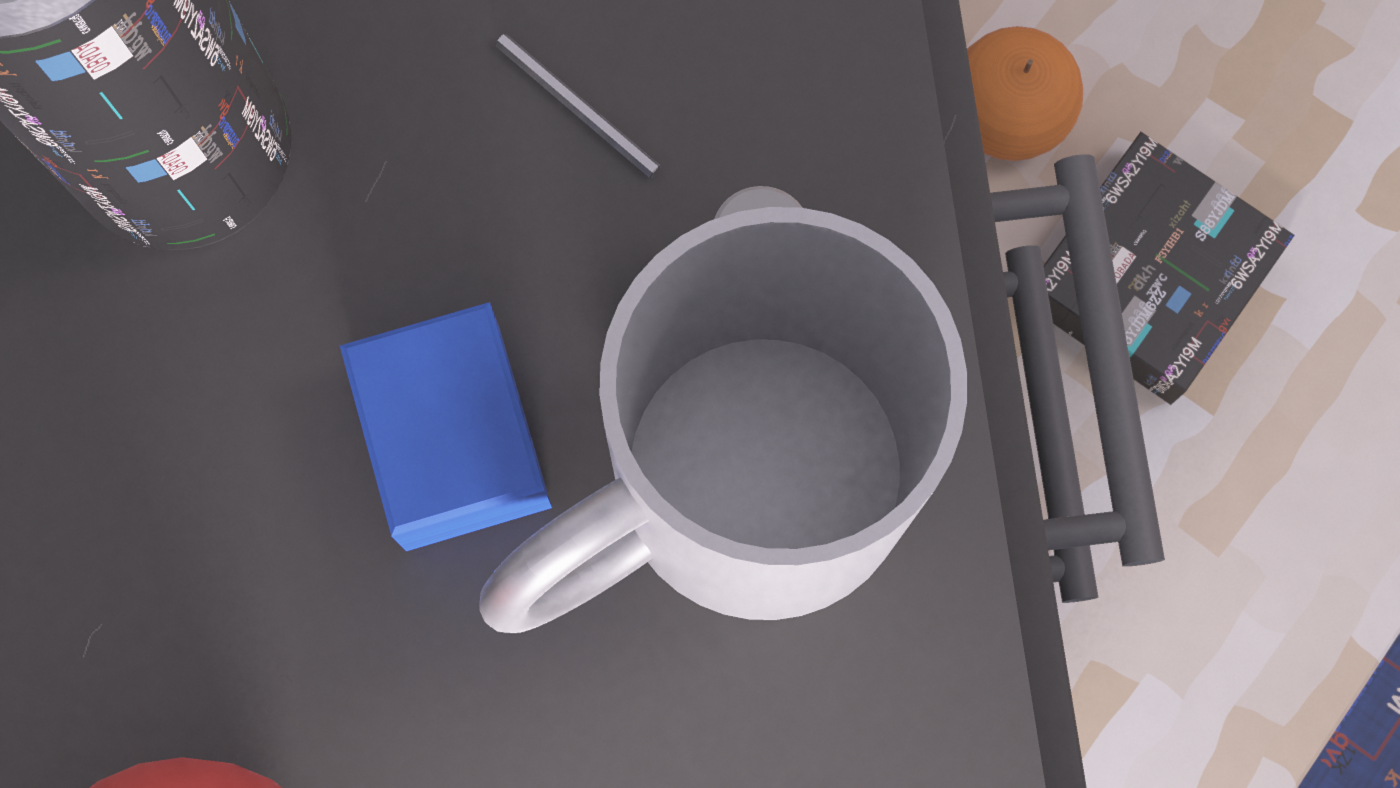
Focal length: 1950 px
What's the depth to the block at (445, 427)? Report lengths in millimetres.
426 mm.
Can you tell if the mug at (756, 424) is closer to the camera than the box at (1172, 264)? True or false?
True.
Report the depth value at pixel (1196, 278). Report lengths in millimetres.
868 mm.
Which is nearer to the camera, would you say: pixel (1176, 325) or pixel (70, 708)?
Pixel (70, 708).
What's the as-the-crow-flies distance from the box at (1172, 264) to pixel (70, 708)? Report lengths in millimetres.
571 mm.
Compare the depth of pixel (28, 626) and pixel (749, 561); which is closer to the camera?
Pixel (749, 561).
